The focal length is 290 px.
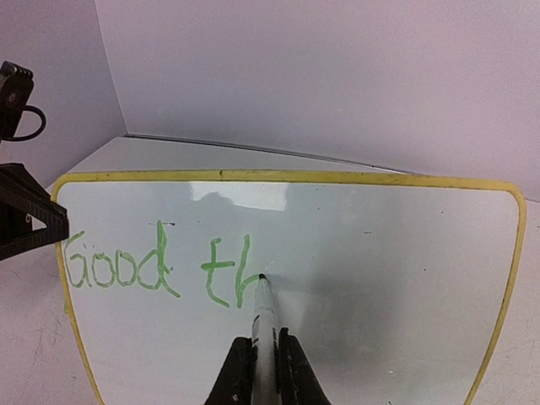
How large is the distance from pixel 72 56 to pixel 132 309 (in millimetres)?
734

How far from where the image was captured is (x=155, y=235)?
6.05 inches

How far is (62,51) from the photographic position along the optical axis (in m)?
0.546

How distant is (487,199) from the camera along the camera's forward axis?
121 millimetres

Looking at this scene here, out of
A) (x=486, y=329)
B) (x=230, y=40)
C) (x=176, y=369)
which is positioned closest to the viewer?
(x=486, y=329)

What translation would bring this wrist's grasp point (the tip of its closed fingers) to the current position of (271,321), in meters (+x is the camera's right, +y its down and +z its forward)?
(0.001, -0.004, 0.013)

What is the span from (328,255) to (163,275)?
92 millimetres

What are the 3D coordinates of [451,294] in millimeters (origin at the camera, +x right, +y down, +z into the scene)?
(102, 50, 129)

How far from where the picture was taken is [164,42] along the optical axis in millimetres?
583

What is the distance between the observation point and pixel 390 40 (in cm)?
40.3

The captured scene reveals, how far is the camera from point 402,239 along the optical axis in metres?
0.131

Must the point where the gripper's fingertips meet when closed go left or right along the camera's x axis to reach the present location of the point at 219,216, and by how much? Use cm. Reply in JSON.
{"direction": "left", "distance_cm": 2.4}

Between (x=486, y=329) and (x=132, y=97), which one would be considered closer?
(x=486, y=329)

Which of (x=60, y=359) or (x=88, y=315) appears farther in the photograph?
(x=60, y=359)

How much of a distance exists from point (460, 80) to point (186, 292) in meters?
0.509

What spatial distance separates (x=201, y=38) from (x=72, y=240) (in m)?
0.530

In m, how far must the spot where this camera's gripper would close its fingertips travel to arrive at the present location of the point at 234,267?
0.059

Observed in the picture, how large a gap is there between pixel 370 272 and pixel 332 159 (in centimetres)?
48.8

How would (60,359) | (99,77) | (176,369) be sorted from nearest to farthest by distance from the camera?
(176,369), (60,359), (99,77)

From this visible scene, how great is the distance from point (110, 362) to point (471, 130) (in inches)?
23.70

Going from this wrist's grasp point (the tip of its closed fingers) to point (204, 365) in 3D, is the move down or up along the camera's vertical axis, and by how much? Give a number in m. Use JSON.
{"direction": "down", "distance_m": 0.050}

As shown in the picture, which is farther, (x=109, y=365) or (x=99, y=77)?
(x=99, y=77)

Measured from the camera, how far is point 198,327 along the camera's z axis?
156 mm

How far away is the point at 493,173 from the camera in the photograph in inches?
17.39

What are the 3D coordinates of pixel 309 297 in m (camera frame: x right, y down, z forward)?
(0.024, 0.049, 0.143)

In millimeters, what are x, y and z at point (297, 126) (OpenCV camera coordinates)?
(72, -156, 586)

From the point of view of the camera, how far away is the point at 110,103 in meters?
0.749
